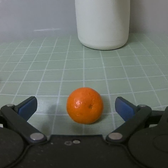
Q: For my lab report, what is the width of the loose orange @ x=85, y=105? In cm, please.
A: 4.2
Q: Compute the depth of the loose orange @ x=85, y=105 in camera coordinates. In cm, please.
A: 13.7
